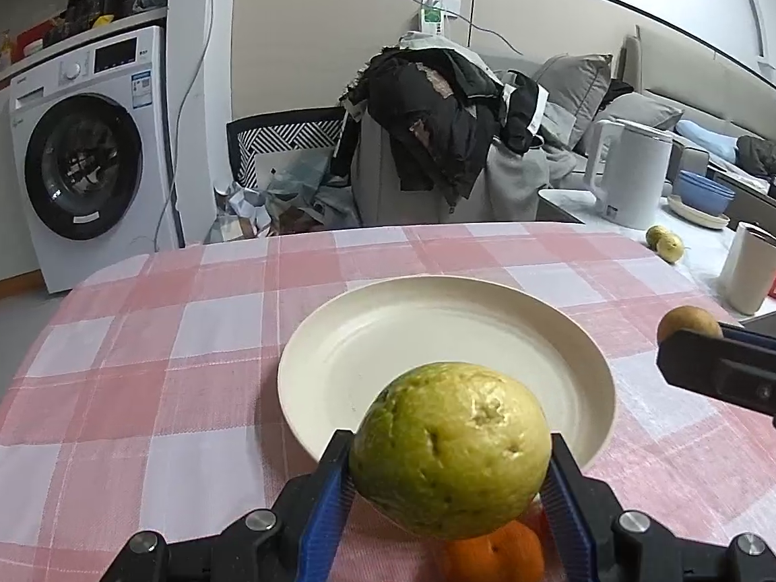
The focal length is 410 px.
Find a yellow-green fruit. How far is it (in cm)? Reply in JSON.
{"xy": [453, 446], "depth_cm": 9.3}
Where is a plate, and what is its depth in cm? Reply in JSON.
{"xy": [378, 331], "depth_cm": 29.2}
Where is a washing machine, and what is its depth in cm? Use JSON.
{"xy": [116, 155], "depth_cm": 93.7}
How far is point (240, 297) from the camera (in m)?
0.326
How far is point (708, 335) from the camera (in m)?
0.110
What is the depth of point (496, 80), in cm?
123.1
